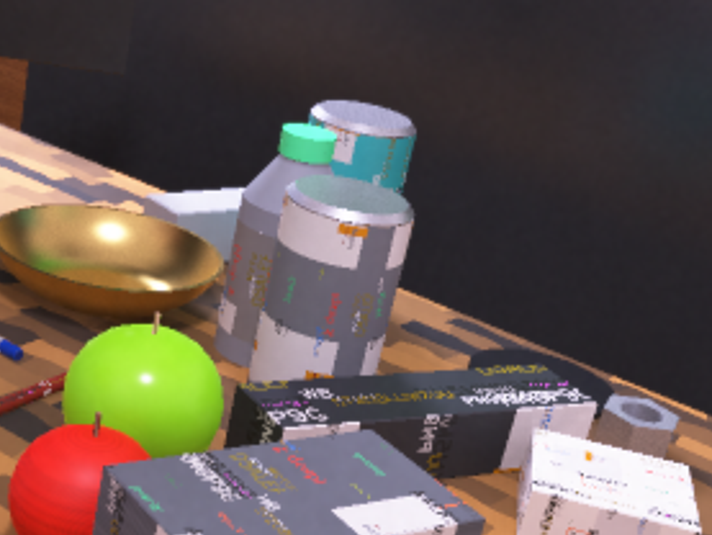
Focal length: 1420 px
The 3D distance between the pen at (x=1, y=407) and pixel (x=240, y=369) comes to 16cm.
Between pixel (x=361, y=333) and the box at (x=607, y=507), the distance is 15cm.
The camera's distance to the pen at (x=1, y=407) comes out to 68cm.
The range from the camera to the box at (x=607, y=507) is 66cm.
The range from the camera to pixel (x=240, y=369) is 80cm.
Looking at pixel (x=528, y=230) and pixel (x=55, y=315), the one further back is pixel (x=528, y=230).
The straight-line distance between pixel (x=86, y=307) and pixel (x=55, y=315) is 3cm.
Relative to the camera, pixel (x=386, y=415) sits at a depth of 69cm.
